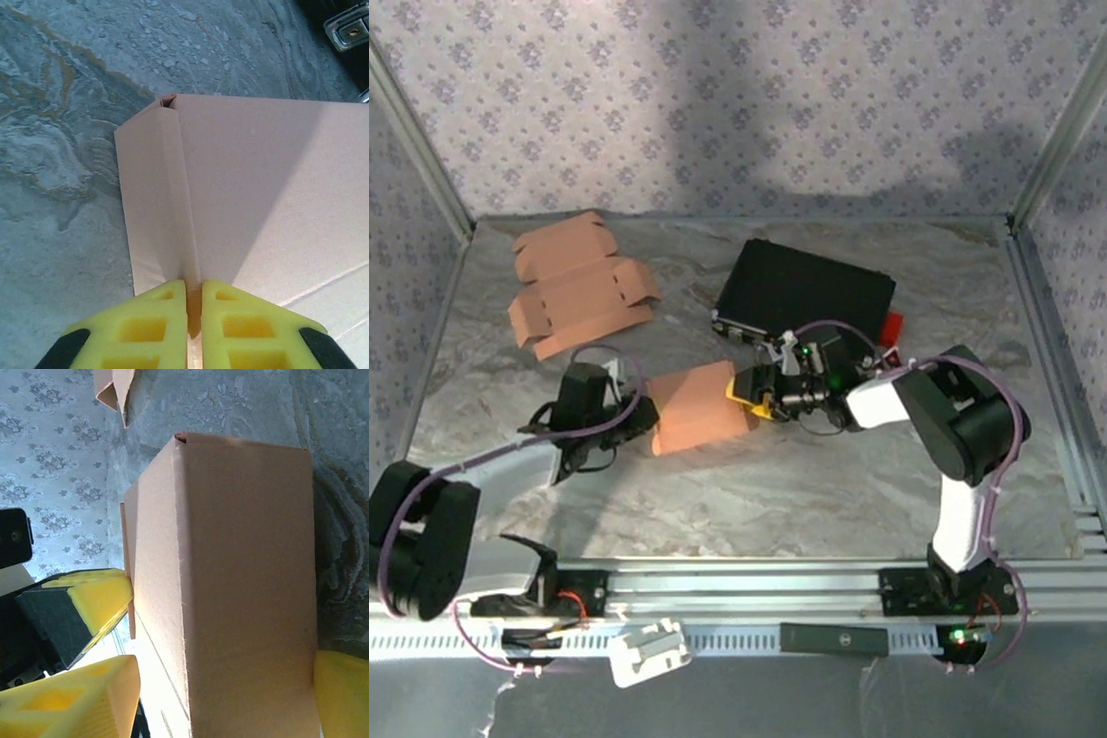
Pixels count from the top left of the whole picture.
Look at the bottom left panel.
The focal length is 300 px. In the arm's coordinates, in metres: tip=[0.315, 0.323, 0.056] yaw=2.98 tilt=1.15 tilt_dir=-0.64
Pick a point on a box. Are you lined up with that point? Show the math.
Box: pixel (237, 584)
Going straight down, the gripper lands at: (225, 667)
Offset right in the picture ≈ 0.013 m
Offset up in the picture ≈ 0.027 m
Picture right, in the arm's axes = (cos(yaw), sin(yaw)) = (cos(2.98), sin(2.98)) = (-0.987, 0.161)
Picture up, in the arm's axes = (-sin(yaw), cos(yaw)) = (-0.161, -0.987)
Move = offset right · picture right + offset up · picture up = 0.013 · (-0.987, 0.161) + 0.027 · (-0.161, -0.987) = (-0.017, -0.025) m
Goal = tip + move = (0.315, 0.323) + (-0.017, -0.025) = (0.298, 0.298) m
Length of the move = √((-0.017)² + (-0.025)²) = 0.030 m
Lined up (within 0.02 m)? 0.030 ≥ 0.02, so no
